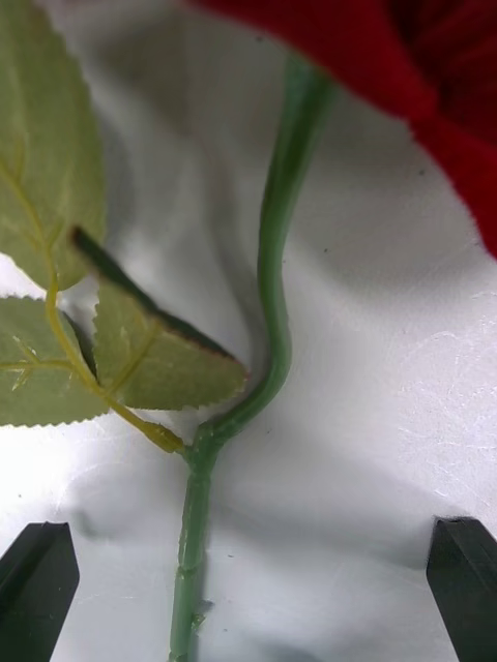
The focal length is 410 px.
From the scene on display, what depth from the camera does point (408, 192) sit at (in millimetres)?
72

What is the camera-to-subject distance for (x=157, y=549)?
10.8 centimetres

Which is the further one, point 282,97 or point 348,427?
point 348,427

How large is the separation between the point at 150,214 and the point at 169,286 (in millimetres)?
14

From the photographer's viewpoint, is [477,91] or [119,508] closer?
[477,91]

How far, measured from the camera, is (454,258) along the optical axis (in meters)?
0.075

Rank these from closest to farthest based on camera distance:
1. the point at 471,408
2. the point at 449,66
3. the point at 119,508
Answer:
1. the point at 449,66
2. the point at 471,408
3. the point at 119,508

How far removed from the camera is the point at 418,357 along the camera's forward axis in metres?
0.082

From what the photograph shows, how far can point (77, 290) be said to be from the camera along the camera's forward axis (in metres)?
0.085

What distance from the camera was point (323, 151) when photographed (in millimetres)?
71

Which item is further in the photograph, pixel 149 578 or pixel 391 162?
pixel 149 578

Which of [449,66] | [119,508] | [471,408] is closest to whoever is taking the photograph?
[449,66]

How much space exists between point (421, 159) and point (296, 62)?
0.027 meters

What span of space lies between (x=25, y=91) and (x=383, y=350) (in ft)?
0.269

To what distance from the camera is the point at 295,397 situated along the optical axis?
0.290ft

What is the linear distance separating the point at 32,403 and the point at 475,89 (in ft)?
0.352

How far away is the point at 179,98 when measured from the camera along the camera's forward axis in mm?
71

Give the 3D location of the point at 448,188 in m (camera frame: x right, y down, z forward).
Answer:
(0.036, -0.025, 0.071)

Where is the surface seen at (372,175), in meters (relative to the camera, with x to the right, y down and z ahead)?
(0.023, -0.028, 0.072)

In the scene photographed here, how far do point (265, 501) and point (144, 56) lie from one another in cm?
9.6

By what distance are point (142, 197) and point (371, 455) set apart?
7.3cm

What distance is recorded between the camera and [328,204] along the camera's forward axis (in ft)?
0.244

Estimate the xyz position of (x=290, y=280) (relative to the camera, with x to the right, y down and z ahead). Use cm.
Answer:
(0.9, -1.0, 8.0)
